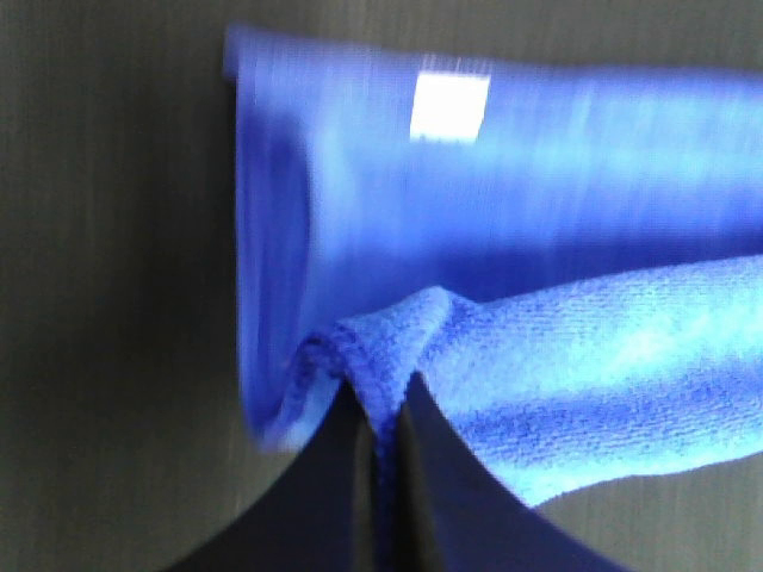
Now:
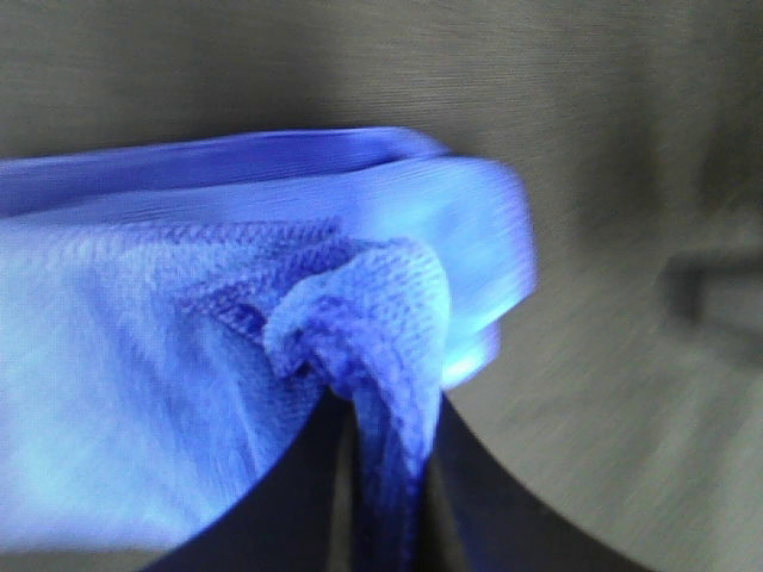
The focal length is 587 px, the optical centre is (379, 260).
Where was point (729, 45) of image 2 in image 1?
out of view
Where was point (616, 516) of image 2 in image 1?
out of view
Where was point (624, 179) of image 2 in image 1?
out of view
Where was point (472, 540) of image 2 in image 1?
on the gripper
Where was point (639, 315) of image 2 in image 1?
out of view
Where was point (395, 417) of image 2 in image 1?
moved
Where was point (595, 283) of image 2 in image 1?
out of view
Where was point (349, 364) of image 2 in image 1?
moved
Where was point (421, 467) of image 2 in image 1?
on the gripper
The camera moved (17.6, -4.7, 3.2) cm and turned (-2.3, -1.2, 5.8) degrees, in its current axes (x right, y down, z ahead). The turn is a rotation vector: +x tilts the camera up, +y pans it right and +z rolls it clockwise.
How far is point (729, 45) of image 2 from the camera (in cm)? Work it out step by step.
Match in image 1: out of view, so can't triangulate
Depth ≈ 29.0 cm
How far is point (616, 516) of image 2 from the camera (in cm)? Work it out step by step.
Match in image 1: out of view, so can't triangulate
Depth ≈ 29.2 cm
